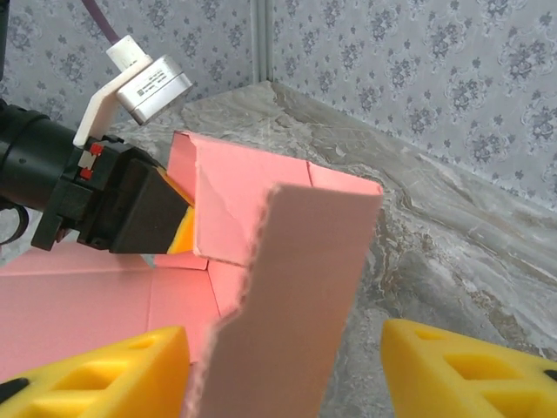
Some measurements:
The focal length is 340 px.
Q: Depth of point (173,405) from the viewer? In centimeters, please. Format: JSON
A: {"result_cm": 8.3}
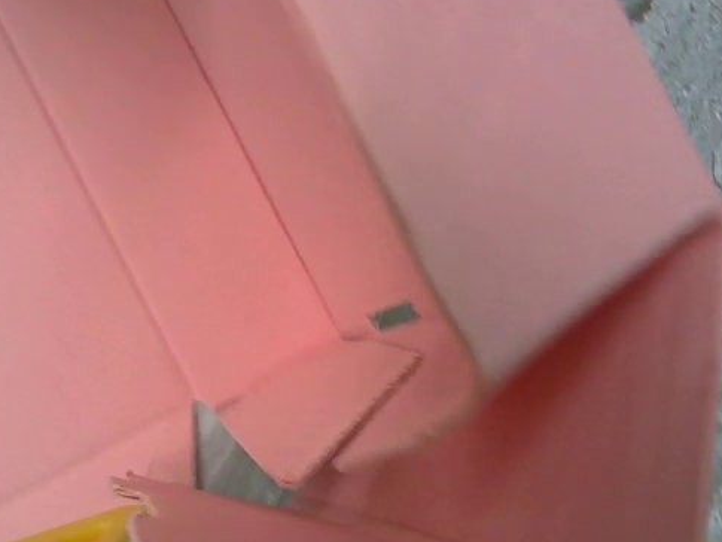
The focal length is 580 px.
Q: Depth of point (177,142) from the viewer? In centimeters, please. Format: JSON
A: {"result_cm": 14.6}
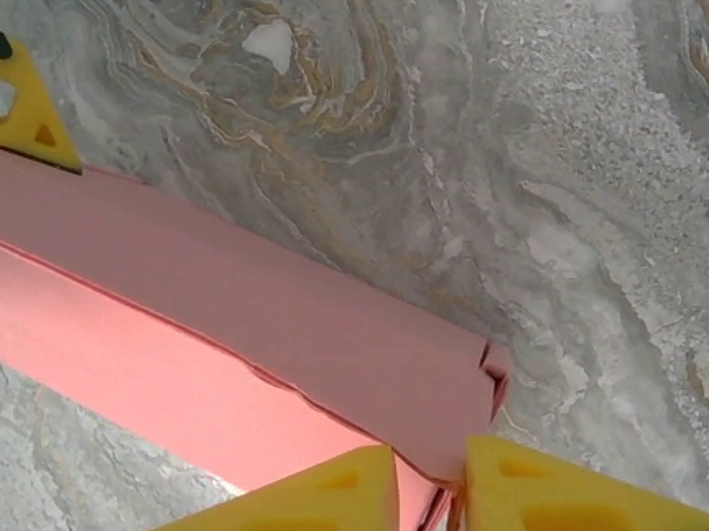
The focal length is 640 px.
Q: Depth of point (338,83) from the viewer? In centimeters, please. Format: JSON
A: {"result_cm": 24.0}
